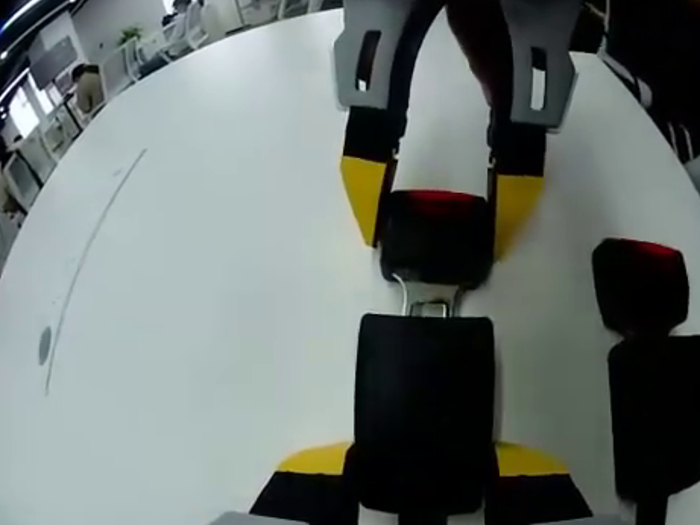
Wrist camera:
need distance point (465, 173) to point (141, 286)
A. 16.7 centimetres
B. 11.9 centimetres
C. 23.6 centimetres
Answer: C.
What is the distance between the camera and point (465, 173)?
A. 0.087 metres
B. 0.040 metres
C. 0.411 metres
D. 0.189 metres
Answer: D.
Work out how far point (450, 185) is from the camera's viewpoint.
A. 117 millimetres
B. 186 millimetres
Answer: B.
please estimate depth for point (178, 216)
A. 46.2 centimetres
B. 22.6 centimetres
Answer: B.
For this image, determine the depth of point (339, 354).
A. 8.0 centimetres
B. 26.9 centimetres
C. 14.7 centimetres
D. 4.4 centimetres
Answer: C.
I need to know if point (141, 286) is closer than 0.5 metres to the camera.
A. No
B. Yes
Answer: B.
